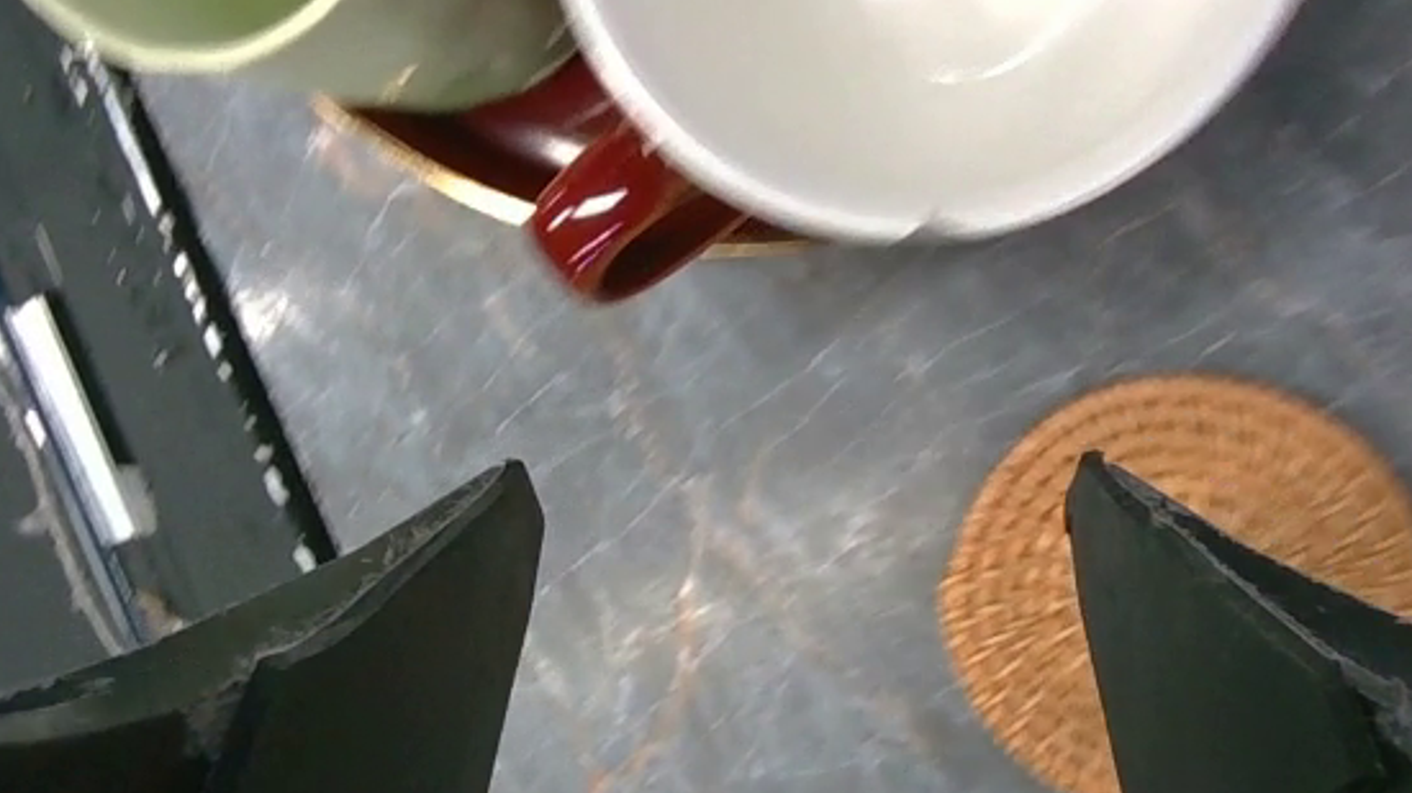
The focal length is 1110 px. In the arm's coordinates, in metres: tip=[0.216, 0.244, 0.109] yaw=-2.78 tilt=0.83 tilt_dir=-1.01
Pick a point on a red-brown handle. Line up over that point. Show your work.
Red-brown handle: pixel (625, 224)
Spot straight below the gripper: (904, 403)
Gap right in the picture ≈ -0.034 m
Gap up in the picture ≈ 0.036 m
Picture right, in the arm's axes = (cos(yaw), sin(yaw)) = (cos(-2.78), sin(-2.78)) = (-0.935, -0.354)
Picture up, in the arm's axes = (-sin(yaw), cos(yaw)) = (0.354, -0.935)
Move = gap right * picture right + gap up * picture up = -0.034 * (-0.935, -0.354) + 0.036 * (0.354, -0.935) = (0.045, -0.022) m
New position = tip + move = (0.216, 0.244) + (0.045, -0.022) = (0.261, 0.222) m
Distance to move = sqrt(0.045^2 + (-0.022)^2) = 0.050 m
Lined up before moving (within 0.02 m)? 0.050 >= 0.02, so no
